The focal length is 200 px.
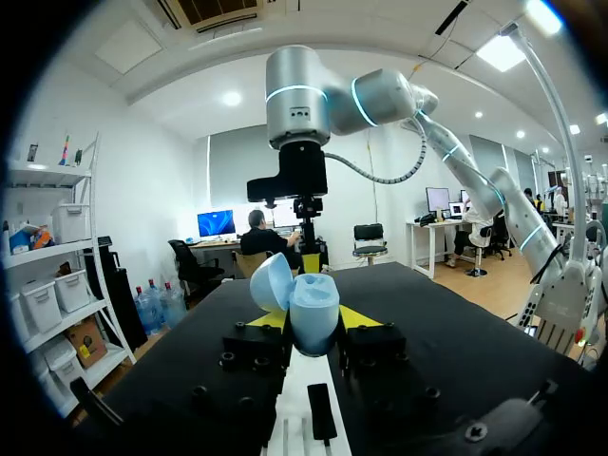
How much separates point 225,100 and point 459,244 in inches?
139.25

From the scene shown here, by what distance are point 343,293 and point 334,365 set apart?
0.282 meters

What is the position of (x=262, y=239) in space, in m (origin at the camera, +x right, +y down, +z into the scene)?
(-0.461, 0.072, 1.776)

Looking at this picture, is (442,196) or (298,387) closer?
(298,387)

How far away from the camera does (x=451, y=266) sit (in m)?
2.369

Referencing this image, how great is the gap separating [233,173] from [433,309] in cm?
314.7

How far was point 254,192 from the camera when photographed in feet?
0.859

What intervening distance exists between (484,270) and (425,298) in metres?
2.498

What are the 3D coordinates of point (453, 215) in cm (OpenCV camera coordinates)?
(194.5, -23.3, 228.3)

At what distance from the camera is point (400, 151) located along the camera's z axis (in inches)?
104.80

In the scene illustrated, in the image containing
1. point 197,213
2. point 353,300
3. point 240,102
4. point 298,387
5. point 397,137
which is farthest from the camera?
point 197,213

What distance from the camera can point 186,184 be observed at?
2654 mm

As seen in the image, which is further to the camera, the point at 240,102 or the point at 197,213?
the point at 197,213

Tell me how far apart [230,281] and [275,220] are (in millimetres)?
2020

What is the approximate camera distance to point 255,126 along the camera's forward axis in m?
2.839

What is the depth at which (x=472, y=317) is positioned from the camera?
266 millimetres

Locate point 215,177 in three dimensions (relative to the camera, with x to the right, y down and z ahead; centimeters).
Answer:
(-159.3, -88.7, 288.2)

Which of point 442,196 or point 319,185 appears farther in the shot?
point 442,196

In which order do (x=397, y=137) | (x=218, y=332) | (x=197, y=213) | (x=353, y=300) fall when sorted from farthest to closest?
(x=197, y=213)
(x=397, y=137)
(x=353, y=300)
(x=218, y=332)

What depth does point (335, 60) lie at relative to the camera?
4.809ft

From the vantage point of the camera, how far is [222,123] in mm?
2503

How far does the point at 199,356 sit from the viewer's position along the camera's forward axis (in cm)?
25.6

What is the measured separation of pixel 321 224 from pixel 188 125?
2544mm
